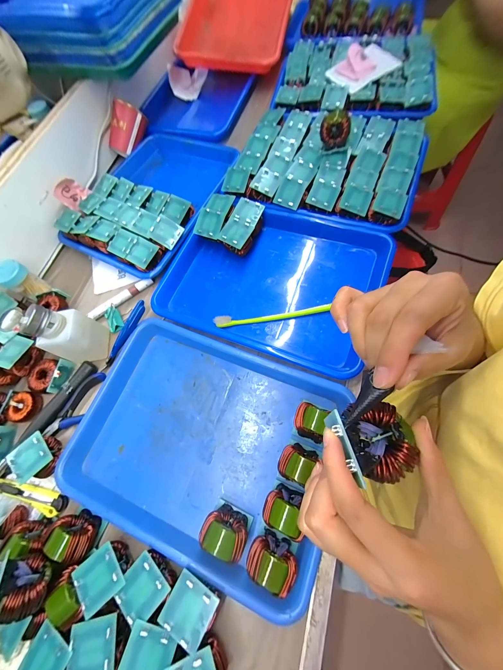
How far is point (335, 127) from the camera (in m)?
0.412
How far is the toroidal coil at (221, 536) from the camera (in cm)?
28.0
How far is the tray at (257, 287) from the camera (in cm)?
41.0
